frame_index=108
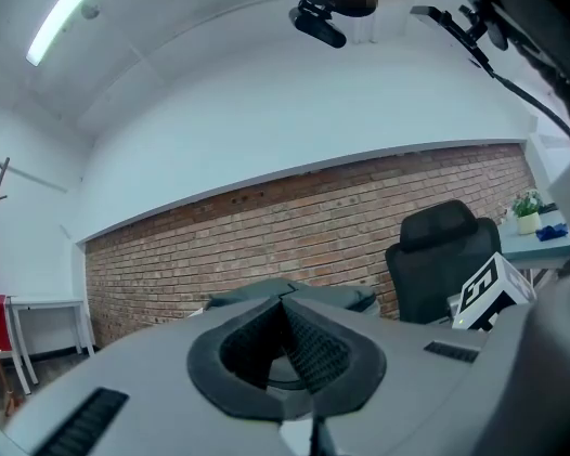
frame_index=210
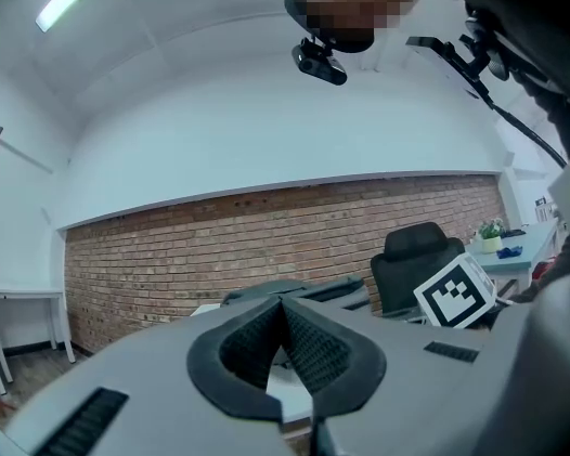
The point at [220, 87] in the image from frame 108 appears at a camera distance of 1109 mm.
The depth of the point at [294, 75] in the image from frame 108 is 1015 mm.
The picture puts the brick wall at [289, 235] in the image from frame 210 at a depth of 1080 mm.
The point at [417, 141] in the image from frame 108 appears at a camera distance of 810 mm.
